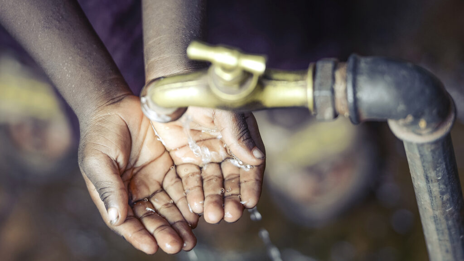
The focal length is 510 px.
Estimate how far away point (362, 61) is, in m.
0.236
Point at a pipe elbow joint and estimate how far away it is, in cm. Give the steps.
Pixel: (398, 97)
Endpoints: (346, 72), (451, 122)
Span in the image = sqrt((451 - 346)^2 + (122 - 72)^2) = 116 px
Physical span: about 5.4 cm
Distance from the camera = focal length * physical span / span in the image = 510 * 5.4 / 116 = 23.7 cm
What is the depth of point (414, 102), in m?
0.233
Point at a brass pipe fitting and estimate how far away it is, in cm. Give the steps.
Pixel: (227, 86)
Endpoints: (142, 91), (311, 80)
Span in the image = sqrt((311 - 142)^2 + (91 - 80)^2) = 169 px
Physical span: about 8.4 cm
Distance from the camera = focal length * physical span / span in the image = 510 * 8.4 / 169 = 25.3 cm
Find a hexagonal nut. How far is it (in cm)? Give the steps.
Pixel: (325, 89)
Endpoints: (324, 120), (326, 58)
Span in the image = sqrt((326 - 324)^2 + (120 - 58)^2) = 62 px
Physical span: about 2.9 cm
Distance from the camera = focal length * physical span / span in the image = 510 * 2.9 / 62 = 23.9 cm
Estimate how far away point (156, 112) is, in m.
0.279
